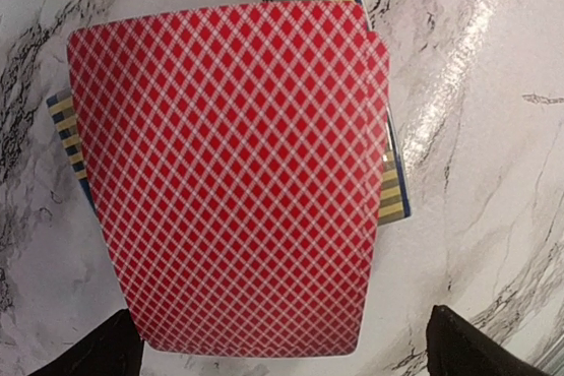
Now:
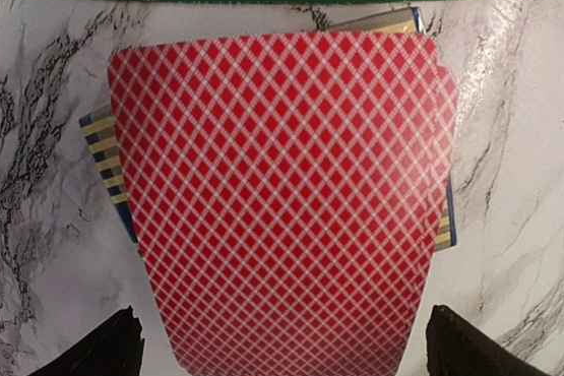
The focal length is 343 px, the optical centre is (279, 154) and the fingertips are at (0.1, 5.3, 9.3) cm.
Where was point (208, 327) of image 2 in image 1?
[174, 304]
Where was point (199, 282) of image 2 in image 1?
[162, 257]
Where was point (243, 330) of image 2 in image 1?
[206, 306]
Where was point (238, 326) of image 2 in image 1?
[201, 302]
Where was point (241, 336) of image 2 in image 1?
[206, 313]
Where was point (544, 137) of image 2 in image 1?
[502, 112]
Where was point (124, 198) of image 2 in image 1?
[88, 174]
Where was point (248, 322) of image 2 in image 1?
[210, 298]
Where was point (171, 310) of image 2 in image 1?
[138, 287]
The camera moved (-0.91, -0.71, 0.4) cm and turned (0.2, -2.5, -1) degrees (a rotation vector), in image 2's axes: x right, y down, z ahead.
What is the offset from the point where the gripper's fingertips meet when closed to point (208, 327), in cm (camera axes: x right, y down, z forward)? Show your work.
In image 1: (174, 304)
Lens distortion: too large to triangulate
Depth by eye ≈ 7.8 cm
Right of the camera ≈ -1.8 cm
Down from the camera ≈ 4.4 cm
From the fingertips = (right, down, depth) − fingertips = (-1.8, 4.4, 7.8) − (0.1, 5.3, 9.3) = (-1.9, -0.9, -1.5) cm
If I closed now, would that point be between the fingertips? maybe
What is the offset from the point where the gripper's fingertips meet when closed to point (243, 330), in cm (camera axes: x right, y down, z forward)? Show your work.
In image 1: (206, 306)
Lens distortion: too large to triangulate
Depth by eye ≈ 7.8 cm
Right of the camera ≈ -0.9 cm
Down from the camera ≈ 4.4 cm
From the fingertips = (right, down, depth) − fingertips = (-0.9, 4.4, 7.8) − (0.1, 5.3, 9.3) = (-1.0, -0.9, -1.5) cm
If I closed now, would that point be between the fingertips? maybe
